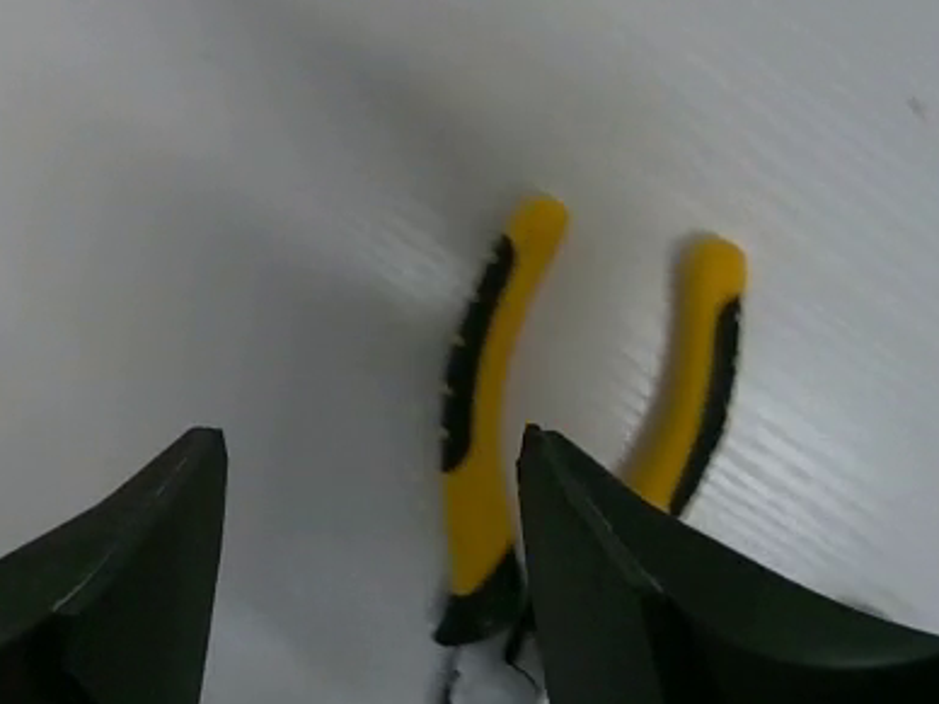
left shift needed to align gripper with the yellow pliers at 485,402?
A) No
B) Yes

A

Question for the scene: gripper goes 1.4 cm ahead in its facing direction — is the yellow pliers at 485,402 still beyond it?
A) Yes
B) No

A

